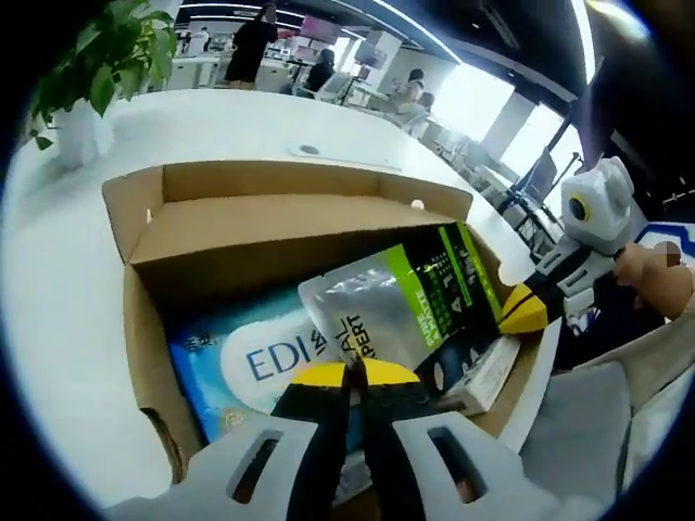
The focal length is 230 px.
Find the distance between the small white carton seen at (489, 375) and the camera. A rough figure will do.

5 in

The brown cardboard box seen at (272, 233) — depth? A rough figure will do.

5 in

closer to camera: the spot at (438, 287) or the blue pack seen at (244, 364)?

the blue pack seen at (244, 364)

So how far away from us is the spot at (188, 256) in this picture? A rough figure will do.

3 in

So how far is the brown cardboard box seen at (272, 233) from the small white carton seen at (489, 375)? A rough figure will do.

7 in

